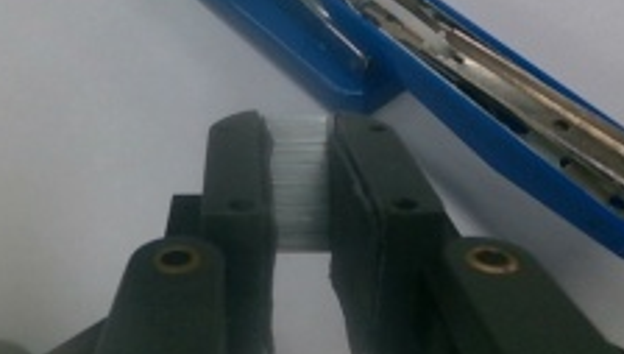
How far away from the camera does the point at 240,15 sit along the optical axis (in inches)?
8.49

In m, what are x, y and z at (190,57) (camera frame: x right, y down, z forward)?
(-0.045, -0.044, 0.216)

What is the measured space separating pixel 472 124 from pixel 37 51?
159 millimetres

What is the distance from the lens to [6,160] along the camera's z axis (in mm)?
194

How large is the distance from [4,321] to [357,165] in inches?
5.13

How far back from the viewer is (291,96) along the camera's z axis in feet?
0.680

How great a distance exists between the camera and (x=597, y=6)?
22.8cm

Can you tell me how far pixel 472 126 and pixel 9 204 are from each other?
0.468ft

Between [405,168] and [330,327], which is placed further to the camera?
[330,327]

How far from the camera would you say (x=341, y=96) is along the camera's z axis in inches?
7.74

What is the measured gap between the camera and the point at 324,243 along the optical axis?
0.104 meters

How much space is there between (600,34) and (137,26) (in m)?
0.168

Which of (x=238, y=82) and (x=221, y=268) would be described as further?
(x=238, y=82)

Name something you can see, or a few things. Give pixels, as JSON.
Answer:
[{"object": "clear staple strip", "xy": [296, 190]}]

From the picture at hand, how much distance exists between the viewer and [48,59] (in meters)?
0.216

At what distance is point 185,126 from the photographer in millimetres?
201

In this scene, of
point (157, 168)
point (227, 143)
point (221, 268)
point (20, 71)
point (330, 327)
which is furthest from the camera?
point (20, 71)

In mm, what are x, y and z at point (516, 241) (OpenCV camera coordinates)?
(57, 18, 182)
